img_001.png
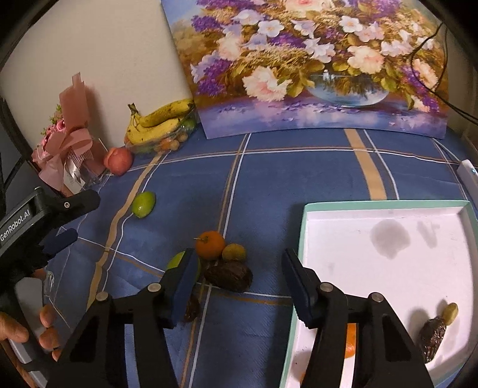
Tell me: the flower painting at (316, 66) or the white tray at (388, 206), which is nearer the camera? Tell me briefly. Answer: The white tray is the nearer one.
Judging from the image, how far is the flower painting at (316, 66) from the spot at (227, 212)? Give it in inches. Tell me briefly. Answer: They're about 12 in apart.
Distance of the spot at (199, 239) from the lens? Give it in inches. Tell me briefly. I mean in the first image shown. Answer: I'd estimate 8 in.
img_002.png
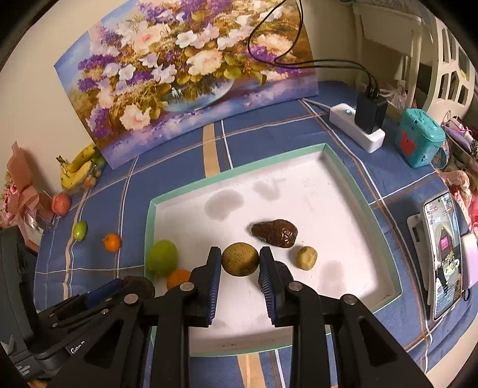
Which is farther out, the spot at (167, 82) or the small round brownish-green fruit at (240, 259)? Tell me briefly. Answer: That would be the spot at (167, 82).
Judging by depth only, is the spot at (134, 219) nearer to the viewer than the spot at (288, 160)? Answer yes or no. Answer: No
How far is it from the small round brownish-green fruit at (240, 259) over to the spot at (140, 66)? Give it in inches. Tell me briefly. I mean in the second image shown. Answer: I get 17 in.
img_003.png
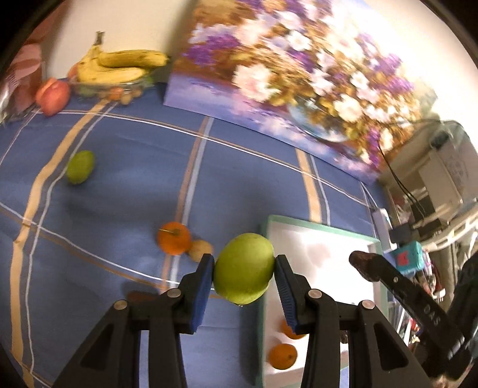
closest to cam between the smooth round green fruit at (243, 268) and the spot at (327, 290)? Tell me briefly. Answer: The smooth round green fruit at (243, 268), I think.
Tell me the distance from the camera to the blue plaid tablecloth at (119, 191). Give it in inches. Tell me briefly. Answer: The depth is 8 in.
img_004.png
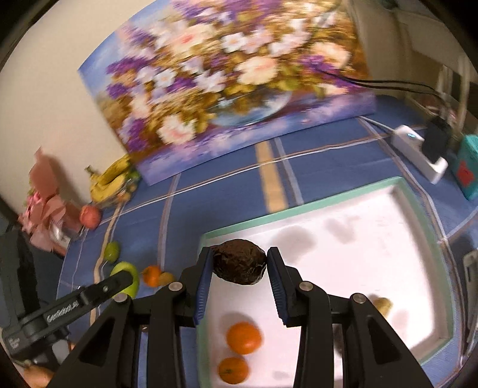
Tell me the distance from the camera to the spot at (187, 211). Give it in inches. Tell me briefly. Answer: I'd estimate 13 in.
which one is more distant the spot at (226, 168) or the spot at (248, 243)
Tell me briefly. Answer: That's the spot at (226, 168).
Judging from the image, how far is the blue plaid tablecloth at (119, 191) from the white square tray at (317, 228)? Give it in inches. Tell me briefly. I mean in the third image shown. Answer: roughly 11 in
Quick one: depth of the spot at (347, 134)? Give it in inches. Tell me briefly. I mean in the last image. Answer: The camera is 11 in from the spot at (347, 134).
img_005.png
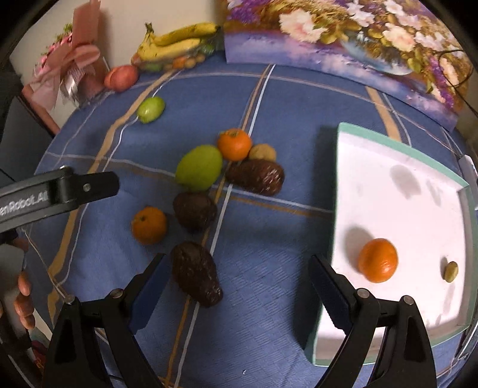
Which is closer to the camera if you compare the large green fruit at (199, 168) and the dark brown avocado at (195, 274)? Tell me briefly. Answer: Should be the dark brown avocado.
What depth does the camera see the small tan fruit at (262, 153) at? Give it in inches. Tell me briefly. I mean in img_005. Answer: It's roughly 7 in from the lens.
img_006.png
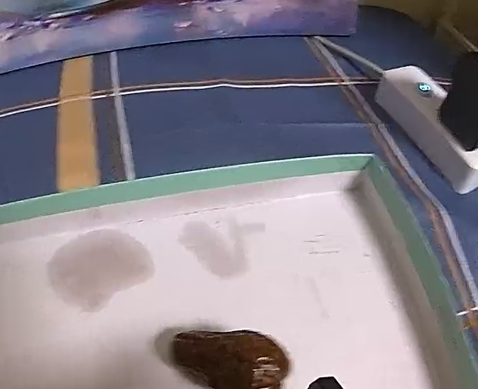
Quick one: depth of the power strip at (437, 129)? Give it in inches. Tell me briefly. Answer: Roughly 12 in from the viewpoint.
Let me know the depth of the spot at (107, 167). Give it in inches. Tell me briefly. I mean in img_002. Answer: It's roughly 18 in from the lens.
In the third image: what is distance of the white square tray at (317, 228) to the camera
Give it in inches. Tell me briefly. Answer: 10 in.
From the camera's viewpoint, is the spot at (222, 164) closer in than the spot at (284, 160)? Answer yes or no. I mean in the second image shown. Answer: No
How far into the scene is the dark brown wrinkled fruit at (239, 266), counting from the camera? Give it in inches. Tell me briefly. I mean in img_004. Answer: It's roughly 4 in from the lens.
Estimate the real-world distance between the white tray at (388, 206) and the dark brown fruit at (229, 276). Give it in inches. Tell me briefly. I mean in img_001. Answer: That's roughly 8 in.
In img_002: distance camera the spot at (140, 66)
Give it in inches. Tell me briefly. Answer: That's 10 in.
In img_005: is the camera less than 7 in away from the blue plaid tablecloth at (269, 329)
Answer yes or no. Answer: Yes
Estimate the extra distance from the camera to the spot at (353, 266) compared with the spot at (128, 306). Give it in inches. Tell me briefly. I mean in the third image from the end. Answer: About 4 in further away.
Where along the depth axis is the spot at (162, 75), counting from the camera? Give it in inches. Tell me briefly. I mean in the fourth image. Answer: Approximately 11 in.
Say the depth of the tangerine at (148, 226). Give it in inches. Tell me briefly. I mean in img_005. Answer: Somewhere near 6 in.
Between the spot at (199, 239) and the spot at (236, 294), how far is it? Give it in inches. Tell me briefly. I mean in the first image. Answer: Best guess: 3 in.
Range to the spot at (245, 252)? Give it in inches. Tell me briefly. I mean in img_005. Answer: Somewhere near 6 in.
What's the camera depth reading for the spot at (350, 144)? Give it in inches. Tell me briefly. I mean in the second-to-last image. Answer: About 7 in.
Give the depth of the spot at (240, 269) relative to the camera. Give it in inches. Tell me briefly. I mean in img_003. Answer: Approximately 4 in.
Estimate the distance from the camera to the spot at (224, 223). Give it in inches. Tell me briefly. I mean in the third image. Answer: About 9 in from the camera.
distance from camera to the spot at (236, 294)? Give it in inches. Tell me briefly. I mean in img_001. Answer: I'd estimate 7 in.
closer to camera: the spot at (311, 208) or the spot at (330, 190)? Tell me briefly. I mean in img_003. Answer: The spot at (311, 208) is the nearer one.
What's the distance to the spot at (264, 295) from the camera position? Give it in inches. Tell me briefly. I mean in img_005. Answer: The spot at (264, 295) sits about 5 in away.
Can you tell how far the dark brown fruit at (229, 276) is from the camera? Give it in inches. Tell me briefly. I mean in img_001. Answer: Around 7 in.
